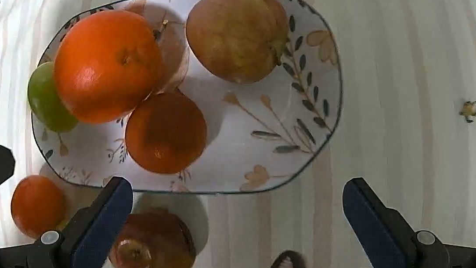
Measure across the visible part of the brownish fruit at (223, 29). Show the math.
Actual size ≈ 6.5 cm
Opposite edges: (187, 18), (284, 48)
Size in pixels = √((284 - 187)² + (48 - 18)²) = 102 px
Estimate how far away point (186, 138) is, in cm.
16.5
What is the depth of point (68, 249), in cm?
6.1
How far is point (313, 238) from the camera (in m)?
0.189
